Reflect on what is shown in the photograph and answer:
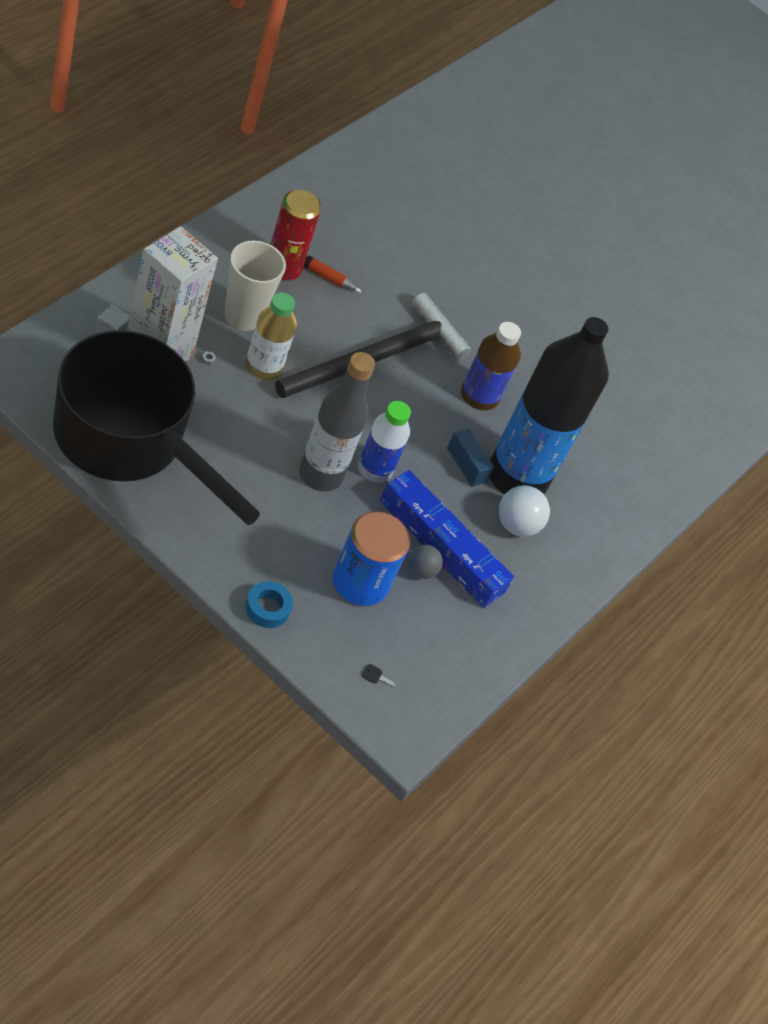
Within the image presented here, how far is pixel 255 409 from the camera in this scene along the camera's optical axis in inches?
93.35

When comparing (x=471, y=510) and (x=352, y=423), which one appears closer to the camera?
(x=352, y=423)

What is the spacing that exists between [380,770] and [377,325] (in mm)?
691

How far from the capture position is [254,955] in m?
2.628

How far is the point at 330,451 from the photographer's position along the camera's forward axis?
7.390 feet

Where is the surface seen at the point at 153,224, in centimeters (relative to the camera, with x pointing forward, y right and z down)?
(340.3, -43.8, -54.7)

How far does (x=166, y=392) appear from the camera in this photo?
2326 millimetres

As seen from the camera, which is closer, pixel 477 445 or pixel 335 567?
pixel 335 567

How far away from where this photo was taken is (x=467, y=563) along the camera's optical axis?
7.421 feet

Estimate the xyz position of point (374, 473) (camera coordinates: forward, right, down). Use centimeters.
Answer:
(233.7, -1.2, -5.0)

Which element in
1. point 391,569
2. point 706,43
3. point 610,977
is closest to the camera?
point 391,569

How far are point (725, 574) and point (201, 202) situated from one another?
1.227m

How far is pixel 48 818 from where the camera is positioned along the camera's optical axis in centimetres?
267.0

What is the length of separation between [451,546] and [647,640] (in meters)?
0.958

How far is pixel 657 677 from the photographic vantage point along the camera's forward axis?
3093 millimetres

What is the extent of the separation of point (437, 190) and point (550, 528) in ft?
2.013

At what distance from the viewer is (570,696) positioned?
3026mm

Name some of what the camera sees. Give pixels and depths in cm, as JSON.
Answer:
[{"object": "bottle", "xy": [385, 443], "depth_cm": 228.5}]
